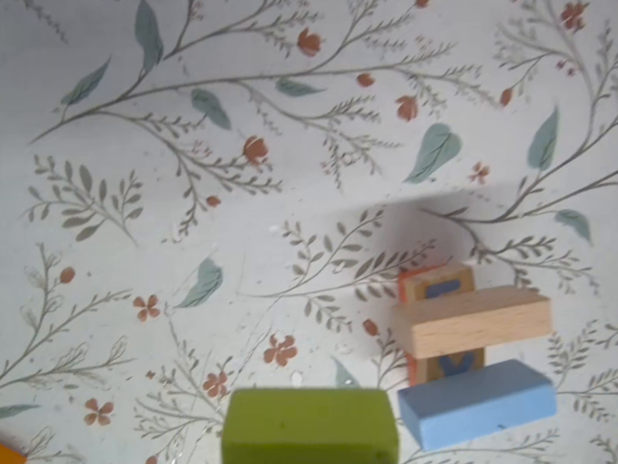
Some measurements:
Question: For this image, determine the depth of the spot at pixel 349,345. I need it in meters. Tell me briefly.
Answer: 0.236 m, roughly.

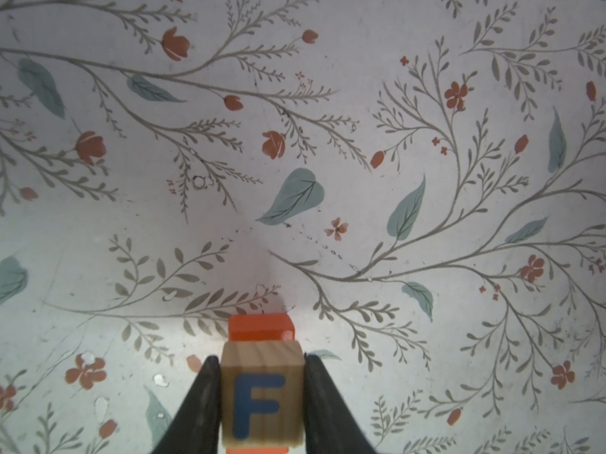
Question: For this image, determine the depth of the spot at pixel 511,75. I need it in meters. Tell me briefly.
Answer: 0.150 m, roughly.

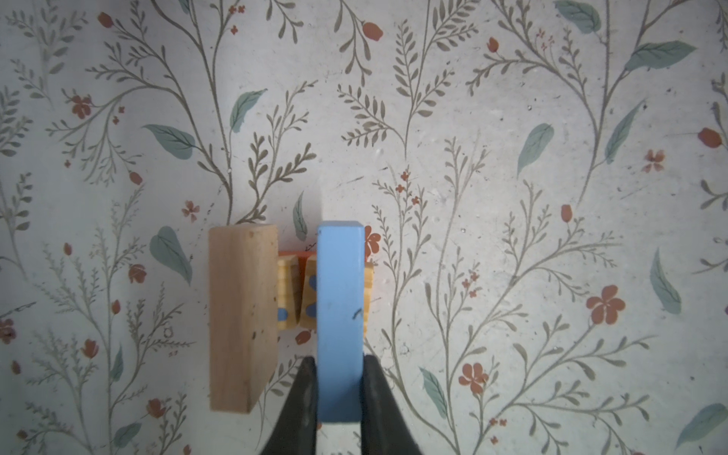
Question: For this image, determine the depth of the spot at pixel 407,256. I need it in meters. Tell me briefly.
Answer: 0.137 m, roughly.

